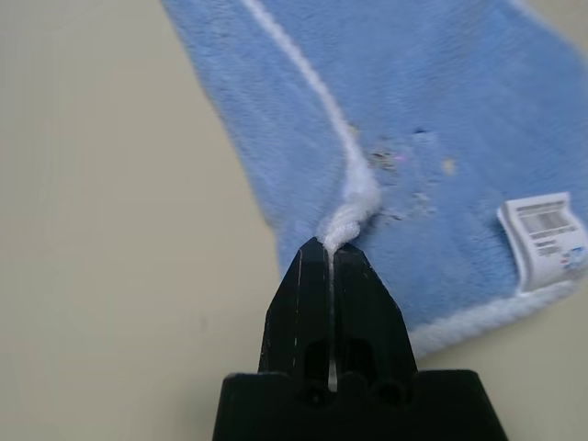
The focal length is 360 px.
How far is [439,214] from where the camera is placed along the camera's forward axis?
0.557 ft

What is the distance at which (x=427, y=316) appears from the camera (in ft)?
0.502

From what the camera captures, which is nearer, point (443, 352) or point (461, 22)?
point (443, 352)

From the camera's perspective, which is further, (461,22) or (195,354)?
(461,22)

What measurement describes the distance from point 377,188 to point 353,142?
0.97 inches

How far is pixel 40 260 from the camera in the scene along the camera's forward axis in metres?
0.140

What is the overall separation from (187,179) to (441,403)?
0.429 ft

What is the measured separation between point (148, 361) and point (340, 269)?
0.085 metres

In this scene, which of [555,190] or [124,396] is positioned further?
[555,190]

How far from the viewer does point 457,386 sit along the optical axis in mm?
65

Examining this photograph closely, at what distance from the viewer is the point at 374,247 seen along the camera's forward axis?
152mm

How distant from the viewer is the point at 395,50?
0.637 ft

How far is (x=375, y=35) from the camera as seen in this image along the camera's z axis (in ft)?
0.634

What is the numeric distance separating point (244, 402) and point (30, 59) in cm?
18.3

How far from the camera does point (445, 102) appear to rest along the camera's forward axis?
7.72 inches

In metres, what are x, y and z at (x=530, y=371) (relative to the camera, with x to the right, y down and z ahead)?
(0.109, 0.068, 0.162)

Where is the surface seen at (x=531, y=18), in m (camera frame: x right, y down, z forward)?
(0.154, -0.130, 0.229)

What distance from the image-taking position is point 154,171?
0.518 feet

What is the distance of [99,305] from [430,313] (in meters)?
0.135

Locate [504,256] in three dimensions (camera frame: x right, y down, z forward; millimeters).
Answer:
(99, 16, 166)
